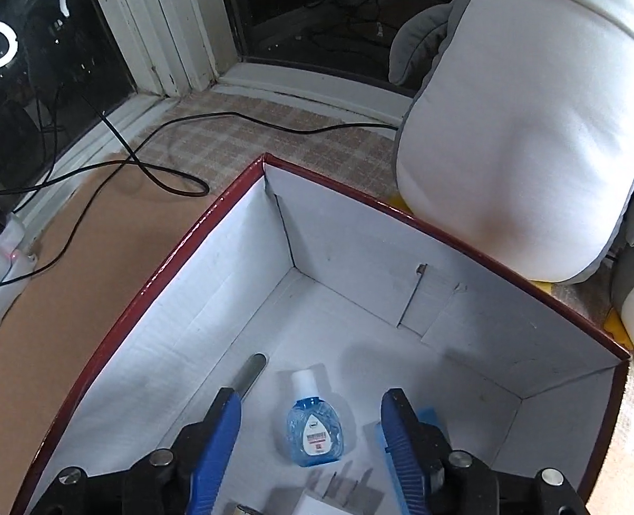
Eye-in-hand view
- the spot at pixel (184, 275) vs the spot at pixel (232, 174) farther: The spot at pixel (232, 174).
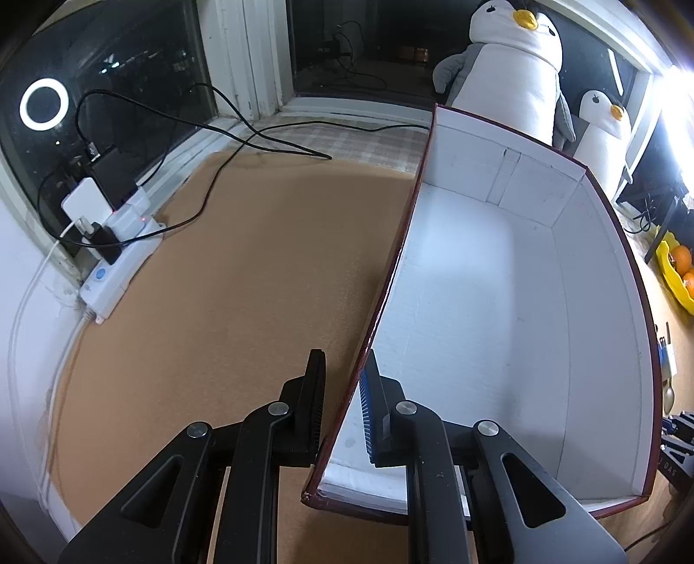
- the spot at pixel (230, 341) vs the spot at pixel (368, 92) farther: The spot at pixel (368, 92).
